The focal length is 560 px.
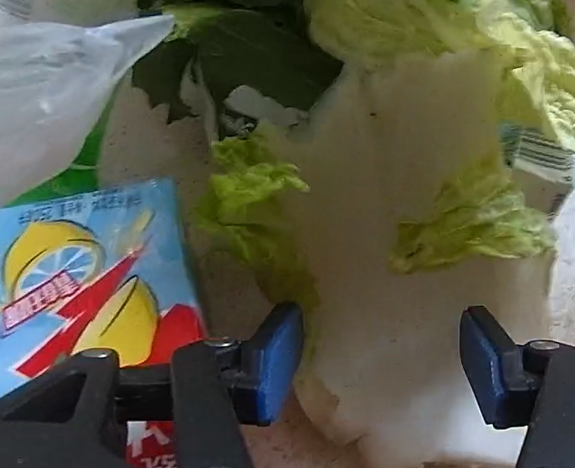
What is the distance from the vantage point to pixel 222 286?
0.610ft

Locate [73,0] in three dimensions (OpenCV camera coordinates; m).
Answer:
(-0.089, -0.089, 0.198)

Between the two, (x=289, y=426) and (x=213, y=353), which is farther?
(x=289, y=426)

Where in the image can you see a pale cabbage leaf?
(417, 236)

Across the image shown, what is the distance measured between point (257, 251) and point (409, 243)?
43 mm

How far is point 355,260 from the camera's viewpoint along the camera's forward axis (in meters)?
0.148

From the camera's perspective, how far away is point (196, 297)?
0.149m

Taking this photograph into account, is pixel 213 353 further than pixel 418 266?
No

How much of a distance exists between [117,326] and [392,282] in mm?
72

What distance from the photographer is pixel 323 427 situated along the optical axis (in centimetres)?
15.4

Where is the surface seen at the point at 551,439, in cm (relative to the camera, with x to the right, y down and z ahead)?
(3.4, 2.8, 6.5)

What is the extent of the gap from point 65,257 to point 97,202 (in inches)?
0.78

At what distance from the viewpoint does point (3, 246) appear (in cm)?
15.2

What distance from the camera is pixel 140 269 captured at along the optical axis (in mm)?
149

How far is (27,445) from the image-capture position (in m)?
0.068

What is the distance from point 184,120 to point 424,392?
0.147 meters

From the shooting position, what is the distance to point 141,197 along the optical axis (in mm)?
162

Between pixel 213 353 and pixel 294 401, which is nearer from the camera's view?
pixel 213 353
